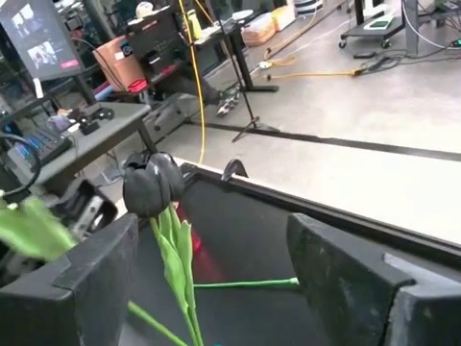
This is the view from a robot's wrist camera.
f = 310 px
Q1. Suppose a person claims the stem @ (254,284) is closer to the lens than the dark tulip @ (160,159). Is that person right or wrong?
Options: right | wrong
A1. wrong

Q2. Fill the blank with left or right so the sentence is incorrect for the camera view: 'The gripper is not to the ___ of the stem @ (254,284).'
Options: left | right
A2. left

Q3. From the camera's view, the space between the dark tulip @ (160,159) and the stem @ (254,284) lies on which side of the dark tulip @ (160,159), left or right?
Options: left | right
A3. right

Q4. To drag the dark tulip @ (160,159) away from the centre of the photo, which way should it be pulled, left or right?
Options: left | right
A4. left

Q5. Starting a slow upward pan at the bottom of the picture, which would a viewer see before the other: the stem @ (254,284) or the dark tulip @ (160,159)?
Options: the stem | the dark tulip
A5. the stem

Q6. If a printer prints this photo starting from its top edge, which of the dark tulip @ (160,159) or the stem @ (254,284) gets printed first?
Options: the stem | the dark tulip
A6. the dark tulip

